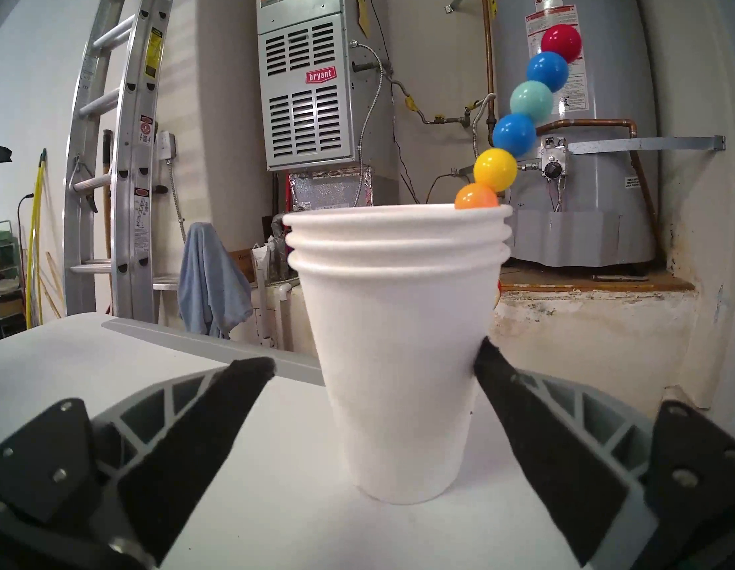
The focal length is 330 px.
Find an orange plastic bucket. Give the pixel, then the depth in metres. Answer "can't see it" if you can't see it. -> can't see it
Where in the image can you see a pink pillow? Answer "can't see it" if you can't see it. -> can't see it
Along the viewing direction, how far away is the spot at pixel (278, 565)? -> 0.108 m
